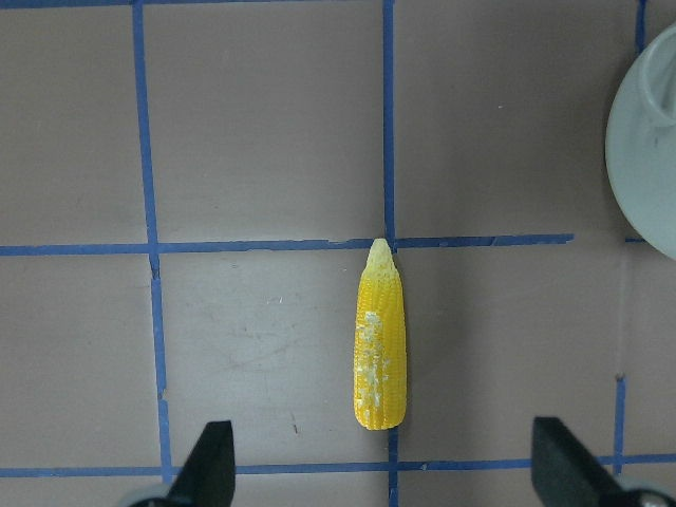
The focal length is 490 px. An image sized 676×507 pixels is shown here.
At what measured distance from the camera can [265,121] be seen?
474 mm

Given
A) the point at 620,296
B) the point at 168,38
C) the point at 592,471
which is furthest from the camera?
the point at 620,296

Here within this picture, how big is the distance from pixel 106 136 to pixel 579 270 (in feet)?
1.600

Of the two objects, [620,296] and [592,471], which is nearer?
[592,471]

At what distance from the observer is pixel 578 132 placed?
1.565ft

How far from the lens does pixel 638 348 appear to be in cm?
50.4

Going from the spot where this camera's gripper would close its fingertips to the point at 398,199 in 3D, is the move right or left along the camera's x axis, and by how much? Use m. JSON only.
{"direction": "right", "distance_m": 0.044}

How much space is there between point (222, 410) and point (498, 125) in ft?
1.317

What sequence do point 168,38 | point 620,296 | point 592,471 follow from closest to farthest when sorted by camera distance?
1. point 592,471
2. point 168,38
3. point 620,296

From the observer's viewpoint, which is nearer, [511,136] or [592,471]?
[592,471]

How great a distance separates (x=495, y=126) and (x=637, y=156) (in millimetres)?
130

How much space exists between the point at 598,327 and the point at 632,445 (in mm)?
136

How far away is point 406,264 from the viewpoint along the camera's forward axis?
1.616 feet

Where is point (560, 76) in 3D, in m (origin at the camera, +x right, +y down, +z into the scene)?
(0.210, -0.170, 0.470)

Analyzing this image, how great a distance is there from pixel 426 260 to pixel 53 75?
404 millimetres

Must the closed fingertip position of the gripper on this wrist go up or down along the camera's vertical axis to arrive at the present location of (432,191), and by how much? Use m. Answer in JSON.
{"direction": "up", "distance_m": 0.119}

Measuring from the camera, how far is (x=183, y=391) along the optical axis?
1.663 ft

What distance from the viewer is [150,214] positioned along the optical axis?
0.484 m

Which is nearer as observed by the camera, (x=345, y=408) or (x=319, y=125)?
(x=319, y=125)

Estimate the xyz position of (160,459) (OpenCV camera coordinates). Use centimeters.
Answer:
(-19.3, 21.9, 51.6)

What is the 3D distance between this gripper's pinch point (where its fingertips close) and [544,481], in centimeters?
5.1

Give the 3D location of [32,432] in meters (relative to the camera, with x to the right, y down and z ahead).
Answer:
(-0.327, 0.189, 0.511)

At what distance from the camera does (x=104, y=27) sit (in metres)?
0.462

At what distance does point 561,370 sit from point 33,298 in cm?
54.6

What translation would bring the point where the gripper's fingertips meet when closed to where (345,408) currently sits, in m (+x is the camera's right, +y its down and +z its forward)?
(-0.008, 0.104, 0.350)

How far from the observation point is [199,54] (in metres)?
0.466

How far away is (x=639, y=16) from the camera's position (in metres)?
0.464
